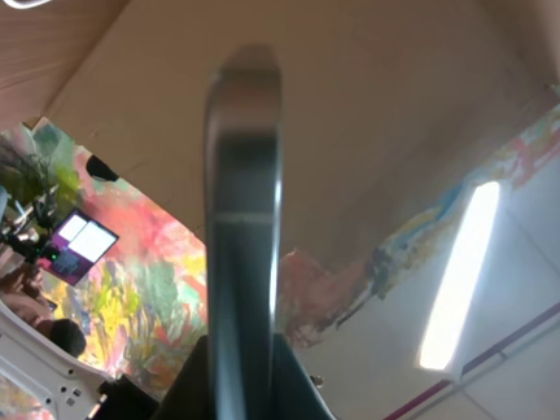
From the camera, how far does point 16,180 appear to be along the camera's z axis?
210.3cm

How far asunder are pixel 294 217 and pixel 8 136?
1804mm

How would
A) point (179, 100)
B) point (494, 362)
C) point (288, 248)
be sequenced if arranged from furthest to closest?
point (494, 362) → point (288, 248) → point (179, 100)

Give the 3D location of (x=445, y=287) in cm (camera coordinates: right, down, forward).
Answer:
(110.7, 52.1, 294.0)

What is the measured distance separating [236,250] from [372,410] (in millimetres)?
3645

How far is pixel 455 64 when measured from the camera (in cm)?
87.2

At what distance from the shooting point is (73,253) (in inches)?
95.96

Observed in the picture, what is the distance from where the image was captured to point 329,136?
927 millimetres

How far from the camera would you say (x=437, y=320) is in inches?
119.07

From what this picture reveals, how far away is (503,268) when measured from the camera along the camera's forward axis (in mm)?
2898

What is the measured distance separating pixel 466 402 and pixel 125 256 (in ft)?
8.527

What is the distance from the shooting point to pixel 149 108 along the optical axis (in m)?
0.872

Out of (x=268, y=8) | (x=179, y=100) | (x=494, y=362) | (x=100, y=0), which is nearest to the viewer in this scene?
(x=100, y=0)

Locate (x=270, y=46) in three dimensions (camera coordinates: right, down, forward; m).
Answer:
(-0.021, -0.326, 0.834)

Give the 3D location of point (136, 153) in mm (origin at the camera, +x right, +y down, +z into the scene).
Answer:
(-321, -126, 914)

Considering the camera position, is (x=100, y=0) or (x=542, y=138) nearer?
(x=100, y=0)

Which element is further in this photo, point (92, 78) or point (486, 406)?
point (486, 406)

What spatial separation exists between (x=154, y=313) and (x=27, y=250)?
1103mm

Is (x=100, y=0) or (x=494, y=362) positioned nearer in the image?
(x=100, y=0)

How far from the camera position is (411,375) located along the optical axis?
10.476 ft

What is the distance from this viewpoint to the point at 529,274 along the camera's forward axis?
290.8 cm

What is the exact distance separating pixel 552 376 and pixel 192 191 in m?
3.016

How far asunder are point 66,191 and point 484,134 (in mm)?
2211
